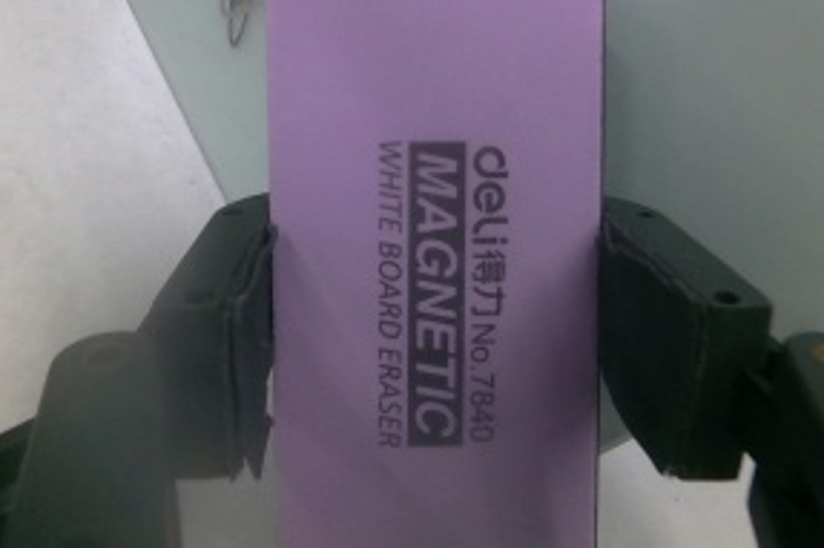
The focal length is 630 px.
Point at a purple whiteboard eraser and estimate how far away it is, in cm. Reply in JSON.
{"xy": [437, 15], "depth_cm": 8.0}
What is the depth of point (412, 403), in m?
0.080
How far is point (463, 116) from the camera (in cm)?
7.9
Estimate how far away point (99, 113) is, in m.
0.205
